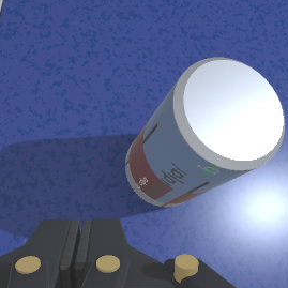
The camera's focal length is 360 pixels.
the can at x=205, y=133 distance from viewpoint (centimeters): 18
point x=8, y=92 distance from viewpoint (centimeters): 29
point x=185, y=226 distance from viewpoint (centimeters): 29
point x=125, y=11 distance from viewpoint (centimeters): 34
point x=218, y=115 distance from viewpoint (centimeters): 19
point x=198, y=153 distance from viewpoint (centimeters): 18
